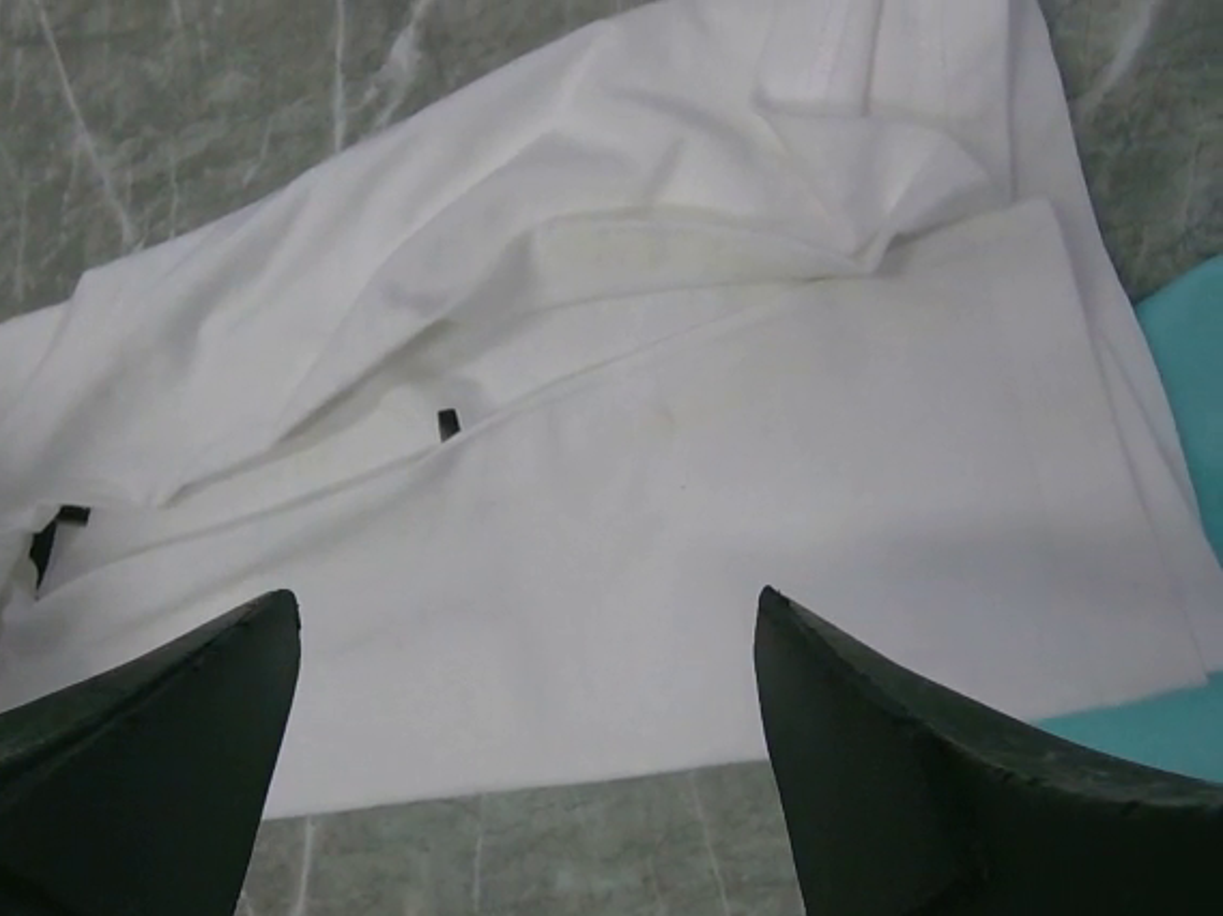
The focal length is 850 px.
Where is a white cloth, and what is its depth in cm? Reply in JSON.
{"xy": [746, 276], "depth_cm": 26.3}
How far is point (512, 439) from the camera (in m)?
0.296
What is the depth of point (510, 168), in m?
0.286
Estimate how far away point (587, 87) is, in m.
0.274
